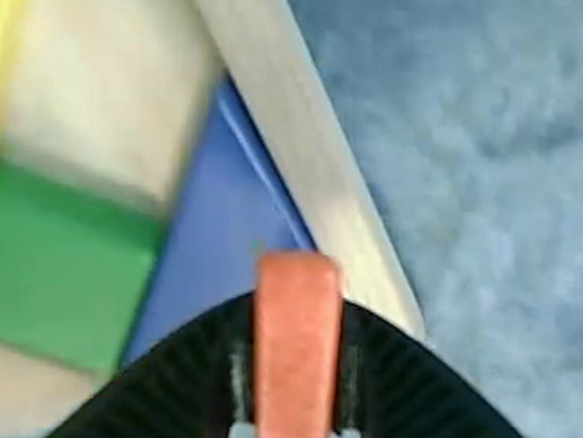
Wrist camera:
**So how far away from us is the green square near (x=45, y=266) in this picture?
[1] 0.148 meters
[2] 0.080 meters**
1

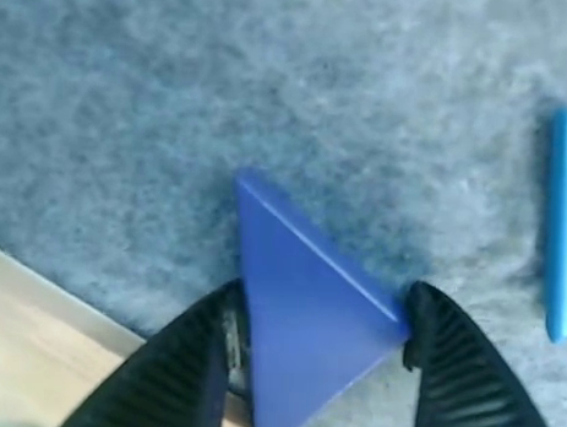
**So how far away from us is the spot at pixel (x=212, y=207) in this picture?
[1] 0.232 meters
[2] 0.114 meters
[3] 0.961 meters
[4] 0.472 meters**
2

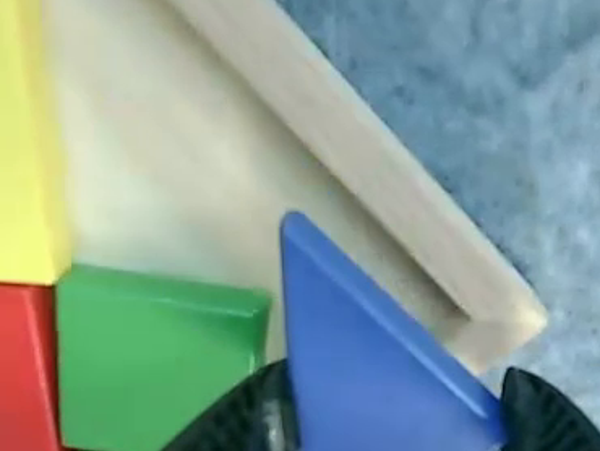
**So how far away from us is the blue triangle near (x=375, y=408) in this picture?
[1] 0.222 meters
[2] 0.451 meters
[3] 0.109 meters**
3

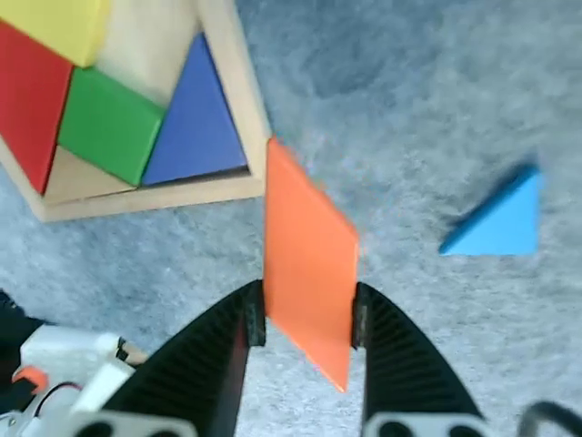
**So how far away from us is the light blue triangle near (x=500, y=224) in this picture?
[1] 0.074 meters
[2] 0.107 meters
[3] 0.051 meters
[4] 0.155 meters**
4

